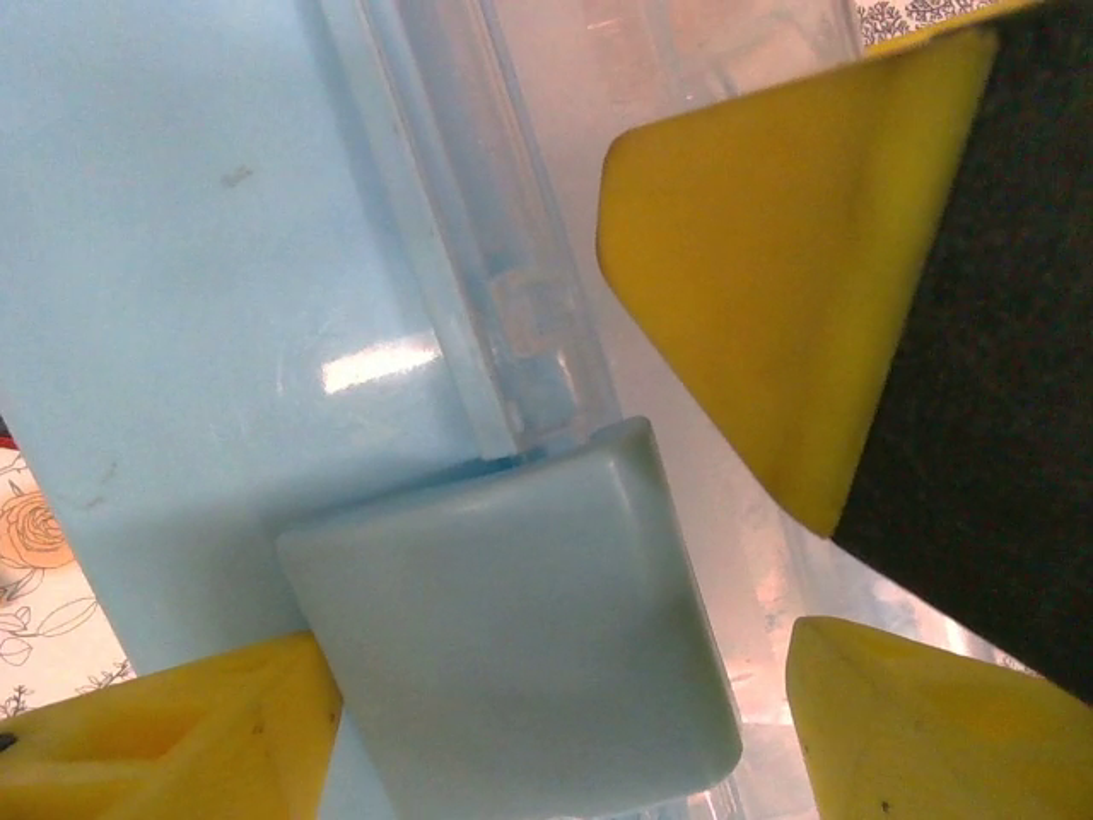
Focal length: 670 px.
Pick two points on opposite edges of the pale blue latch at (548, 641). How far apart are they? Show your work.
Physical size ≈ 4.8 cm
Endpoints: (346, 706), (698, 594)
Size in pixels = √((698 - 346)² + (706 - 594)²) = 369 px
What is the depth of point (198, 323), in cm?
9.0
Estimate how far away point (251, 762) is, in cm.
7.0
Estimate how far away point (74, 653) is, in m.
0.220
